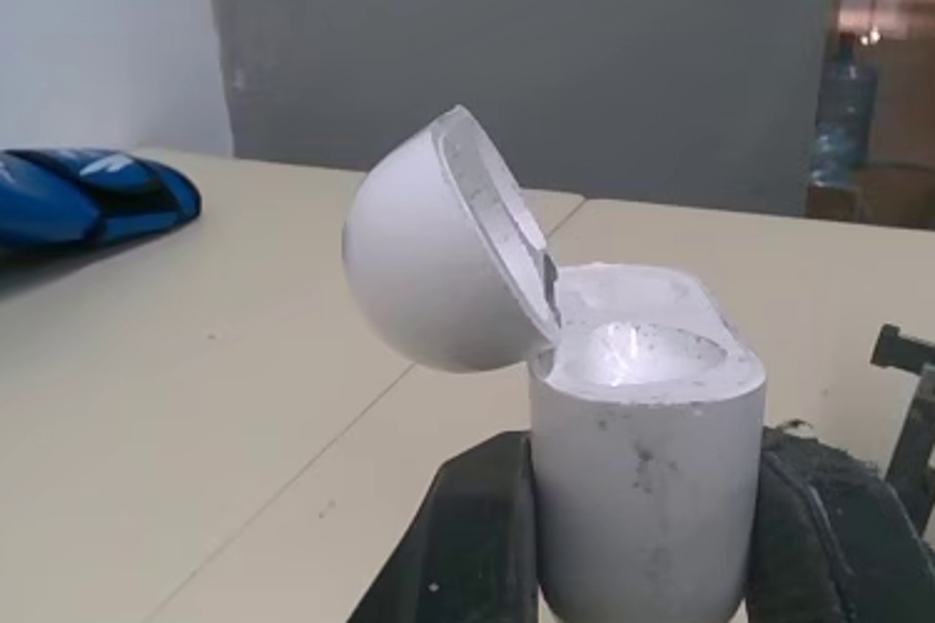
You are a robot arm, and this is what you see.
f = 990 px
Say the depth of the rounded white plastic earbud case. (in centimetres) 8.2 centimetres
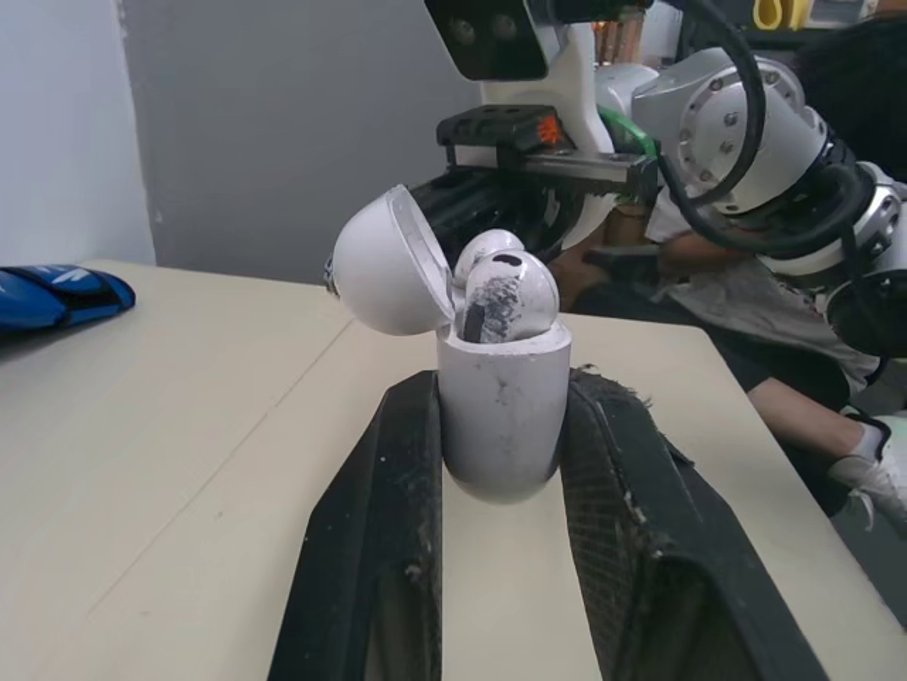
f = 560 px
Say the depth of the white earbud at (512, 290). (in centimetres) 8.0 centimetres
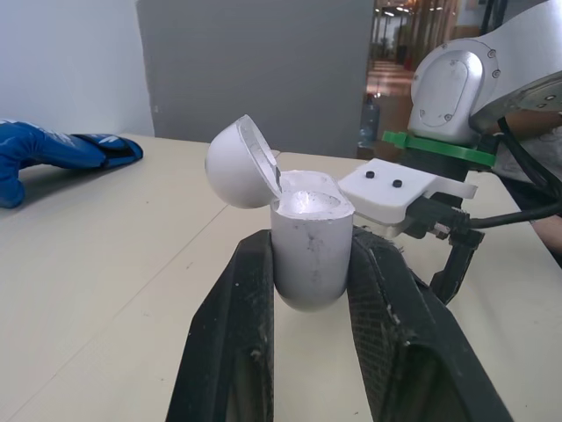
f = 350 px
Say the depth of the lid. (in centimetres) 8.4 centimetres
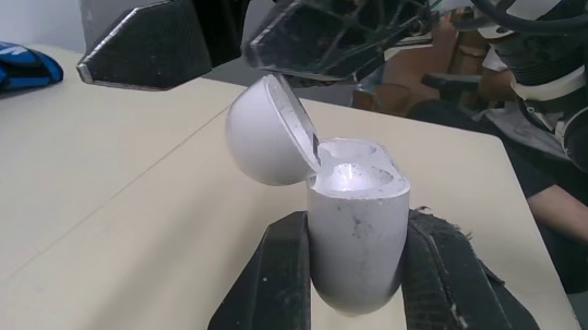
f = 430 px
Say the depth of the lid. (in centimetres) 8.5 centimetres
